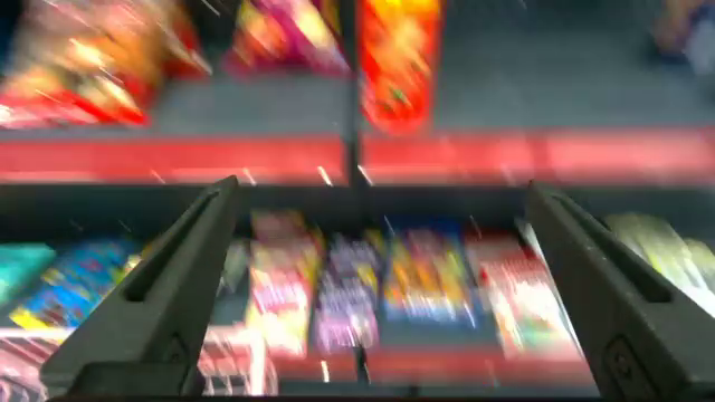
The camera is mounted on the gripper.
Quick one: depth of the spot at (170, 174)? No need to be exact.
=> 36 cm
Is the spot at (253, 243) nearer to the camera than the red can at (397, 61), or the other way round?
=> The red can at (397, 61)
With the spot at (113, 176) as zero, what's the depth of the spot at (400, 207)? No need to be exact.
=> 42 cm
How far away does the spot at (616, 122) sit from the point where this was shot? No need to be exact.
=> 33 cm
